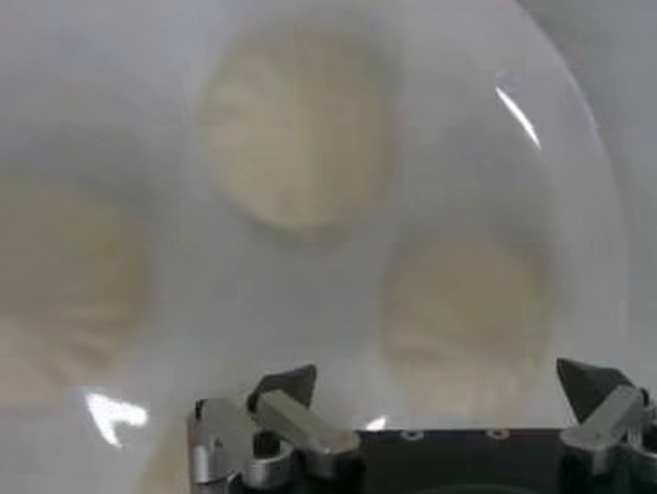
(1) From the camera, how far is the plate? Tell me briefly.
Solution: Estimated at 10.9 inches.
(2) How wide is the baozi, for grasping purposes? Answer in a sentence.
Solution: I'd put it at 3.0 inches.
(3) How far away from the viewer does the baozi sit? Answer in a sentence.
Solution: That's 10.8 inches.
